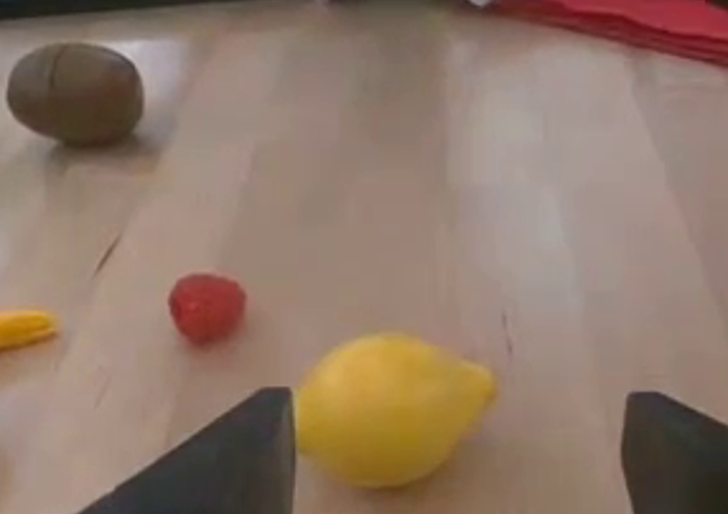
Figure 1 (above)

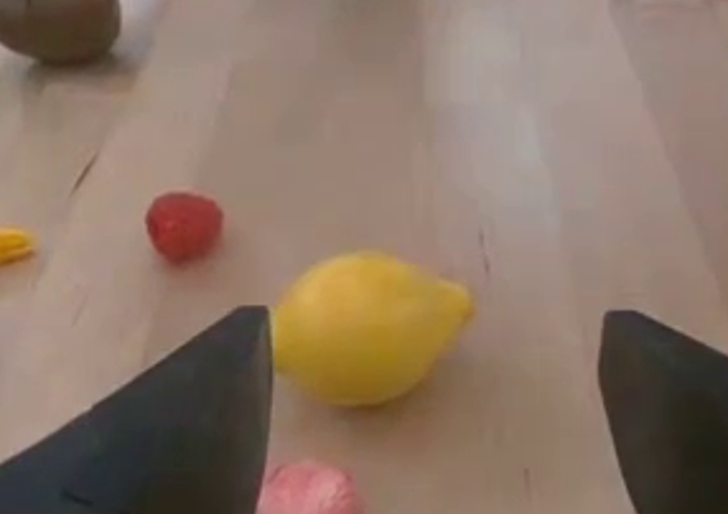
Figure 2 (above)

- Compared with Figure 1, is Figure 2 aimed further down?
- Yes
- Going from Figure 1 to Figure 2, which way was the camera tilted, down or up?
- Down
